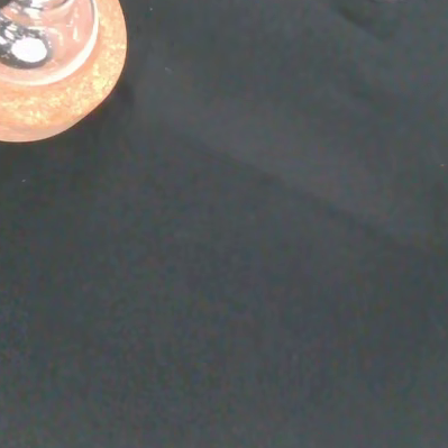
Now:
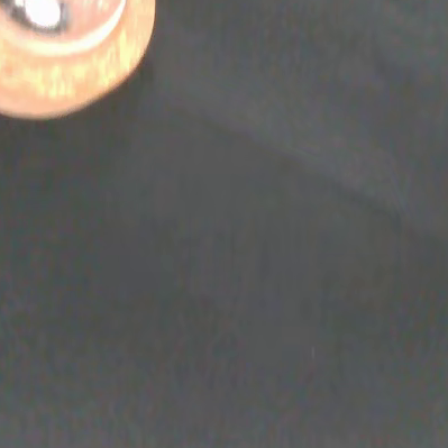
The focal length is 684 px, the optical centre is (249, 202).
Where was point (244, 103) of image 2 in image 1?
[219, 125]
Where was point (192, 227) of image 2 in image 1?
[170, 241]
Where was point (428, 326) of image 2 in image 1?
[410, 334]
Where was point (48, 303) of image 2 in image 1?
[33, 312]
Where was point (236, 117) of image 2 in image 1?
[212, 138]
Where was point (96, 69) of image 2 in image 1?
[70, 97]
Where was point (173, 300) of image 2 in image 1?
[153, 309]
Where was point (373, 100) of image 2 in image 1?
[348, 119]
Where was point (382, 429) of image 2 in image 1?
[364, 435]
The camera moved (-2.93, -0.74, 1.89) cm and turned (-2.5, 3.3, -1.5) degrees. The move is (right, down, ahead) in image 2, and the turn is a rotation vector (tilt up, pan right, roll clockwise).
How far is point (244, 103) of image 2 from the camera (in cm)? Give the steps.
In image 1: (219, 125)
Lens distortion: small
With the camera's turn undone = (219, 125) rotated by (2.5, -3.3, 1.5) degrees = (182, 93)
Shift in x = 182 - 244 = -62 px
Pixels from centre = 182 - 249 = -67 px
Depth = (focal length × move right - pixels from centre × move ahead) / shift = (684 × (-2.93) - (-67) × 1.89) / (-62) = (-2004.12 - (-126.63)) / (-62) = -1877.49 / (-62) = 30.3 cm
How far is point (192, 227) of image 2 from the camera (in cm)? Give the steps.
In image 1: (170, 241)
Lens distortion: small
With the camera's turn undone = (170, 241) rotated by (2.5, -3.3, 1.5) degrees = (129, 209)
Shift in x = 129 - 192 = -63 px
Pixels from centre = 129 - 249 = -120 px
Depth = (focal length × move right - pixels from centre × move ahead) / shift = (684 × (-2.93) - (-120) × 1.89) / (-63) = (-2004.12 - (-226.8)) / (-63) = -1777.32 / (-63) = 28.2 cm
